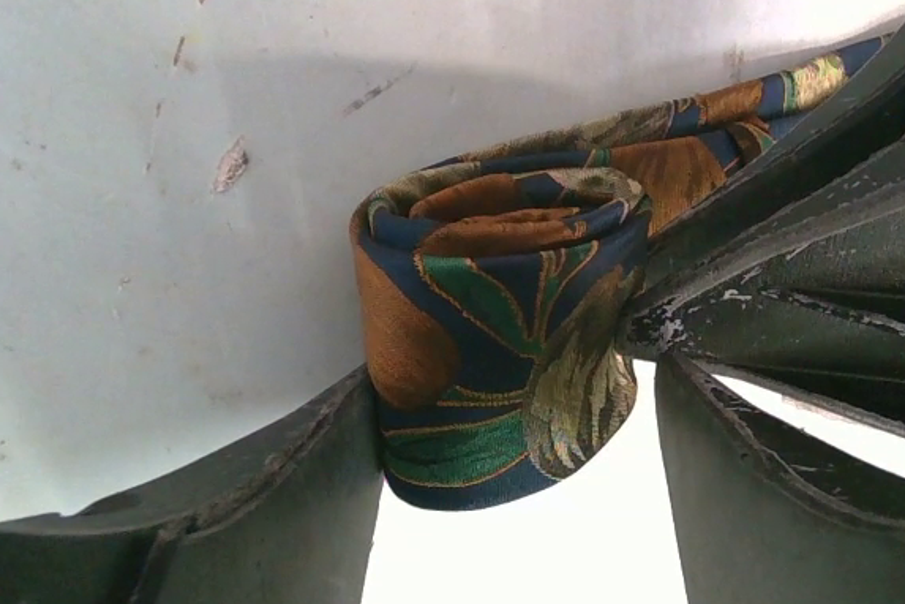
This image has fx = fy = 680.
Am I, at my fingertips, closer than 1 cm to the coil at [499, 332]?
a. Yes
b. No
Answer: b
